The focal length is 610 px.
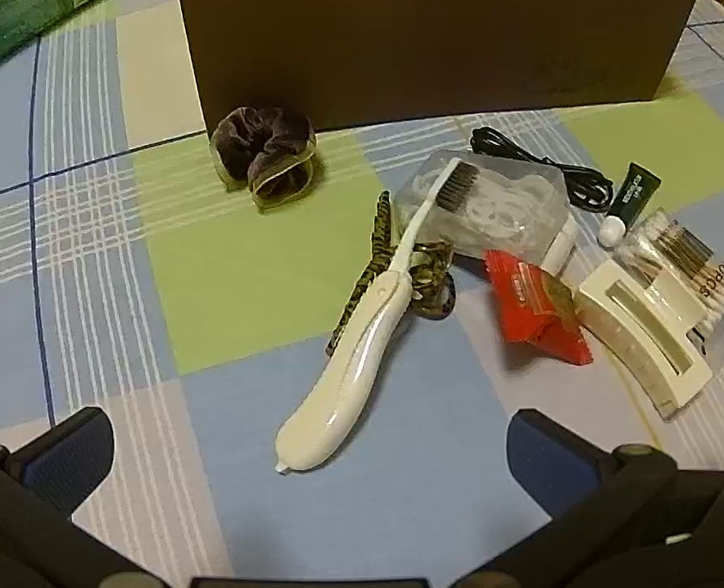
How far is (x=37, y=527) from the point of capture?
69mm

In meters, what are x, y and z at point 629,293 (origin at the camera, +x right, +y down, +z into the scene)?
(0.144, 0.001, 0.305)

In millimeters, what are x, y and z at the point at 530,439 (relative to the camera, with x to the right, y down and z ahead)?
(36, 31, 123)

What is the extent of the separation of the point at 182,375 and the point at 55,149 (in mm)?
198

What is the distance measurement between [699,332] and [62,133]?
42.9 cm

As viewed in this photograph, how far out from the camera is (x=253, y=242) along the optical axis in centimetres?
33.6

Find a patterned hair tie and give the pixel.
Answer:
[435,293]

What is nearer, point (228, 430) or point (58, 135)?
point (228, 430)

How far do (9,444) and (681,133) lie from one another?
48.1 centimetres

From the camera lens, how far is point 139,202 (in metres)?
0.347

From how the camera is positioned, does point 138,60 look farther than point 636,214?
Yes

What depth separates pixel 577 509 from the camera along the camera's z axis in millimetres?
79

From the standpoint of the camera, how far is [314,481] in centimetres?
26.7

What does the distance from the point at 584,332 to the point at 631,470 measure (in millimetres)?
233

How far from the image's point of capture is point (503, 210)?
1.012 feet

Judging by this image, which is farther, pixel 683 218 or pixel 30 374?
pixel 683 218

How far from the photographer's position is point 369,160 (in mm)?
371

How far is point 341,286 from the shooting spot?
323 mm
